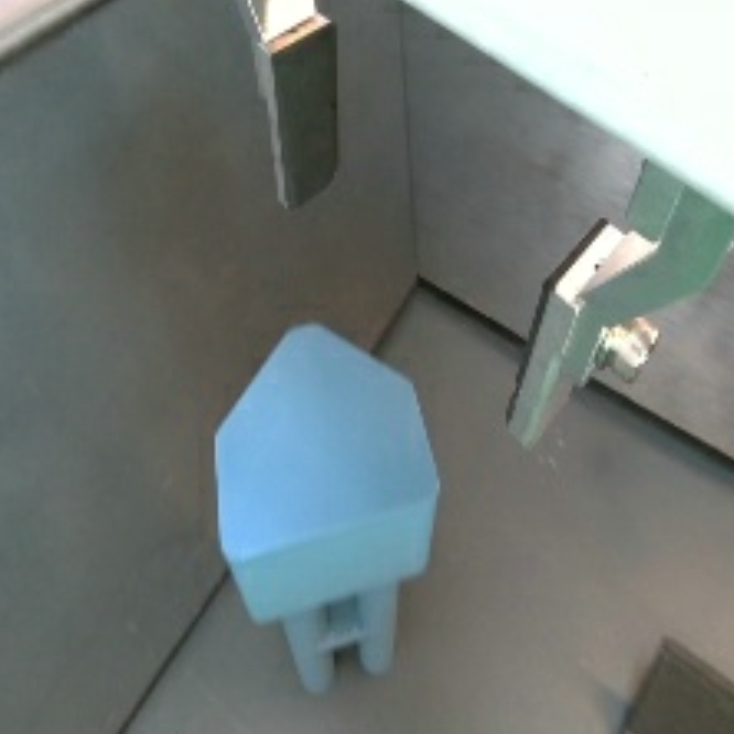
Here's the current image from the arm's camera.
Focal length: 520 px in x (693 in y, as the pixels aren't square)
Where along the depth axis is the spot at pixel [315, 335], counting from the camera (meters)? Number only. 0.178
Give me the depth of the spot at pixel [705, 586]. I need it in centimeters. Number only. 28.5
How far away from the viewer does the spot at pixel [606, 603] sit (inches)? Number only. 11.1
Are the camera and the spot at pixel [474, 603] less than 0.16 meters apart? no
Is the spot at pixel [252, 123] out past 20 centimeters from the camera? yes
